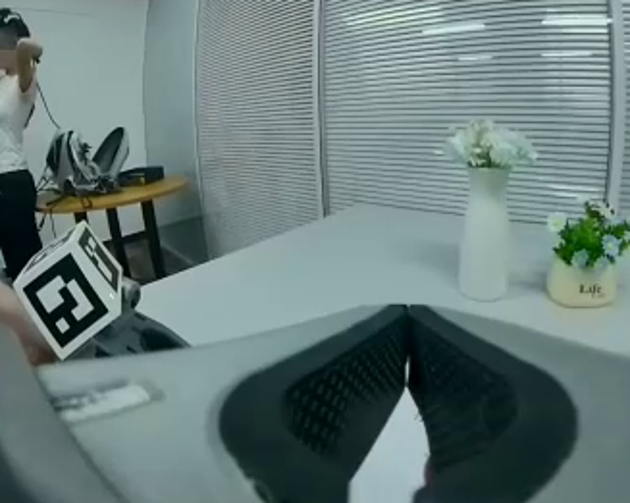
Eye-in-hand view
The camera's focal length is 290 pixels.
What is the distance between the camera and point (407, 182) (metres)? A rough figure will do. Reply in plain English.
Depth: 1.01 m.
Does point (305, 209) lie beyond 3 m of the camera?
no
Tell me the distance between the camera and point (264, 45). I need it in metres. A rough figure will do. Reply in plain English.
Depth: 1.27 m.
Distance of point (264, 45) relative to point (311, 145) (metres)? A rough figure will do. Reply in plain English.
Straight line: 0.61 m.
